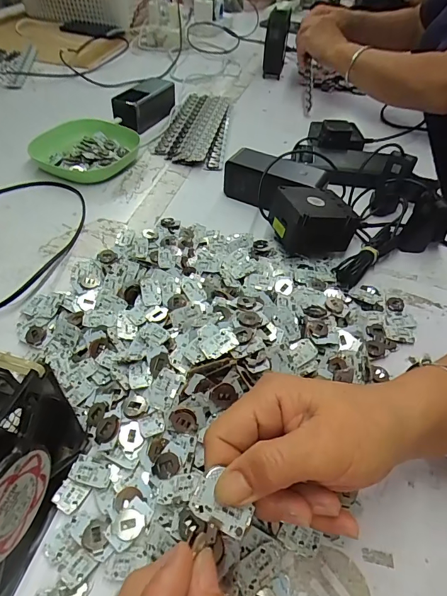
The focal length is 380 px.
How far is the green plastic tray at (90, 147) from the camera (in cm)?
58.3
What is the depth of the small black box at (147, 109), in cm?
69.0
